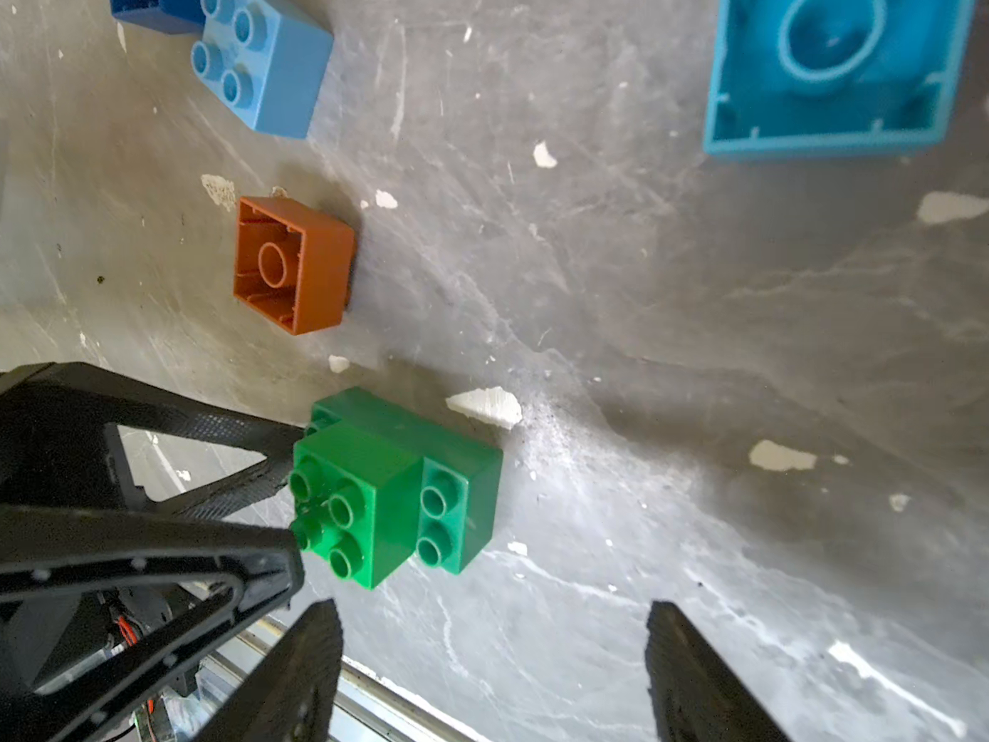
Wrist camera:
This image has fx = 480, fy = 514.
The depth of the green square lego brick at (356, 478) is 4.9 in.
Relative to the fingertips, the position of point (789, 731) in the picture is lower.
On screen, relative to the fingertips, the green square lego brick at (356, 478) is higher.
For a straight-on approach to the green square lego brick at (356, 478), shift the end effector 1.3 in to the left and 0.2 in up.
